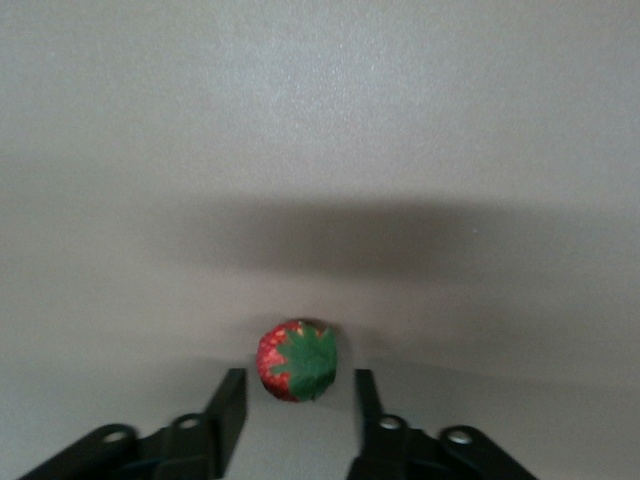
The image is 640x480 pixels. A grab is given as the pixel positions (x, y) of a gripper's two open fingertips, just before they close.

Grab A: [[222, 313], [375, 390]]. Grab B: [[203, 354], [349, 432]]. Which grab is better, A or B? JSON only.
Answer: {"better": "A", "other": "slips"}

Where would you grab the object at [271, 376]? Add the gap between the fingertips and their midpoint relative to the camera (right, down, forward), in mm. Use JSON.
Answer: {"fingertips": [[235, 334], [362, 372]], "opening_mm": 55, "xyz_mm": [-10, 45, 161]}

